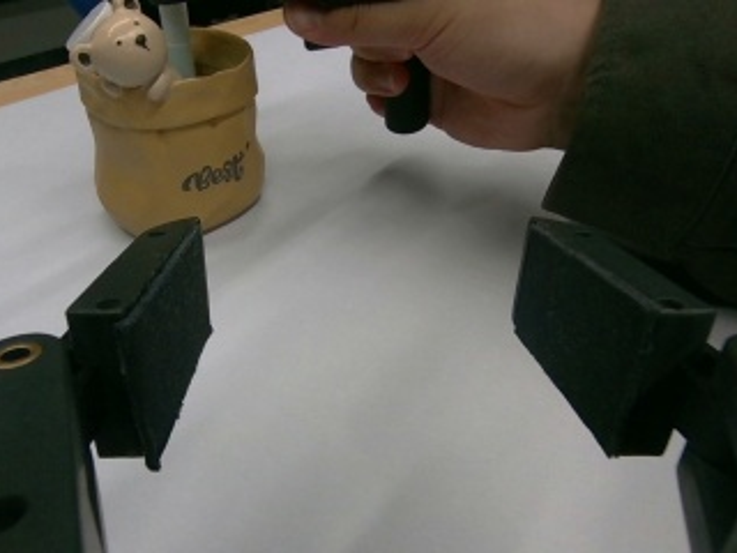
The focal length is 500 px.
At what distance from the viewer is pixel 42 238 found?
0.777 feet

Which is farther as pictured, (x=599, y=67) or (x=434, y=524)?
(x=599, y=67)

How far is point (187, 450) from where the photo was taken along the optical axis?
164mm

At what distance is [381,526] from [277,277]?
117mm

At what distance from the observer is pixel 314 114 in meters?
0.354

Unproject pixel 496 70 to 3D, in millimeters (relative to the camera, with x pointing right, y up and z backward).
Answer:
(52, 86, -212)

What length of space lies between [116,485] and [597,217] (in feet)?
0.716

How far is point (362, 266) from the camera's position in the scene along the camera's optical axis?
24.1 centimetres

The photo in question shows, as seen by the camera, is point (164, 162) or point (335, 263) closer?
point (164, 162)

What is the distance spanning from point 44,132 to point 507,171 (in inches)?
11.79

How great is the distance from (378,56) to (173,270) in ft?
0.591

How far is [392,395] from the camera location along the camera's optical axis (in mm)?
188

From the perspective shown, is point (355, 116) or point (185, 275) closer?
point (185, 275)

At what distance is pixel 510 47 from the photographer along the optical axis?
8.09 inches

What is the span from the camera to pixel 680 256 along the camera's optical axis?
0.224 m

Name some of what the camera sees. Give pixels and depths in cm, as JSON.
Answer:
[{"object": "tan pot", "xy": [176, 144], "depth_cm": 20.8}]

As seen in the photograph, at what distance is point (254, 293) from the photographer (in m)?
0.221

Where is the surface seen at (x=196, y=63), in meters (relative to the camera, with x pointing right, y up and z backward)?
(-0.088, 0.110, -0.250)
